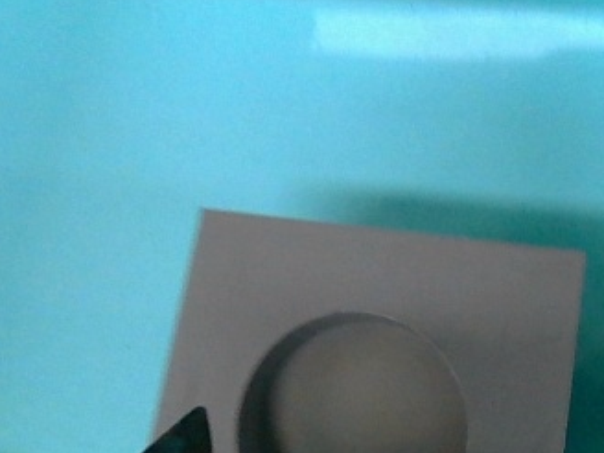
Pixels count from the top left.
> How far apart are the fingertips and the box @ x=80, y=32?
approx. 26 cm
